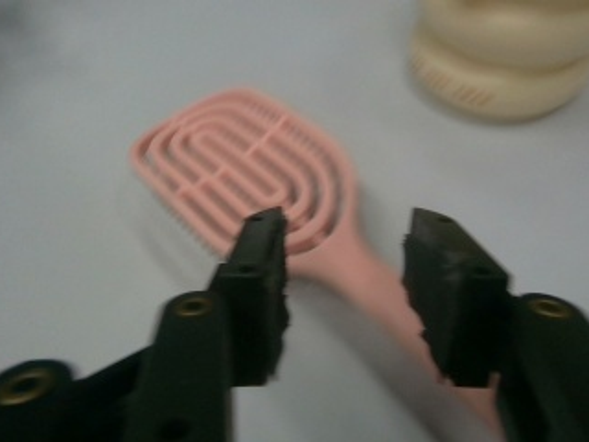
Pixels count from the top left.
Input: What's the depth to point <177, 24>?
(1) 16.0 cm
(2) 31.3 cm
Output: (2)
Input: From this vantage point, how far off is point <334, 210>?
(1) 34.0 cm
(2) 16.7 cm
Output: (2)
Input: Estimate how far from the lens point <499, 83> is.
(1) 28.1 cm
(2) 19.9 cm
(3) 39.8 cm
(4) 56.3 cm
Output: (2)
Input: How far is point <28, 299> from me, looking through this camera?
(1) 9.9 cm
(2) 18.8 cm
Output: (2)
Input: Estimate the real-world distance between point <438, 100> and point <264, 137>.
(1) 6.6 cm
(2) 21.0 cm
(3) 11.8 cm
Output: (3)
